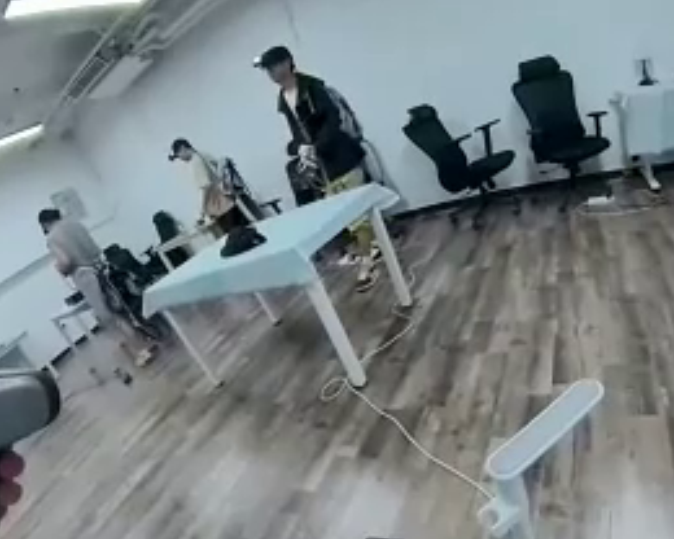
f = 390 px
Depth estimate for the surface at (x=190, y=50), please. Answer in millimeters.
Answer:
4588 mm
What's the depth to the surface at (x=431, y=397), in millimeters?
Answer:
1552 mm
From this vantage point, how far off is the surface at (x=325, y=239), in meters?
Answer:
1.711 m
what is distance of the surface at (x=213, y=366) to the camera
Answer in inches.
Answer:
108.7 in
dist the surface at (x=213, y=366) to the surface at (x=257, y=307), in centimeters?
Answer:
93.8 cm
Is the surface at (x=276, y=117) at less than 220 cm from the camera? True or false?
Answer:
false
